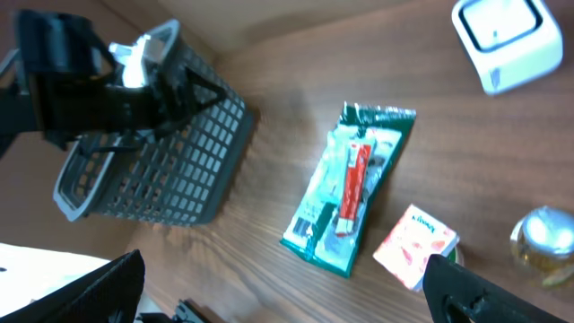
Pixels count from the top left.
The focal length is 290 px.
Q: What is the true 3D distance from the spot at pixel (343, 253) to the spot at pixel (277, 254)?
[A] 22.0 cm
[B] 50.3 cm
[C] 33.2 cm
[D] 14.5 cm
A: [D]
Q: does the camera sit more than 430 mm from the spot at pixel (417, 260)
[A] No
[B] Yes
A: [A]
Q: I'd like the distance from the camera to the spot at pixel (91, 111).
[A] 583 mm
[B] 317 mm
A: [B]
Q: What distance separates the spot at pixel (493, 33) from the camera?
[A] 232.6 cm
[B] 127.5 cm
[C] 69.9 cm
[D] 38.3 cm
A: [D]
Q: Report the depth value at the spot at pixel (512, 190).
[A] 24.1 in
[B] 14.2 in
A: [B]
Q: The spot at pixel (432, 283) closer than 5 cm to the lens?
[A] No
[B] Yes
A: [A]
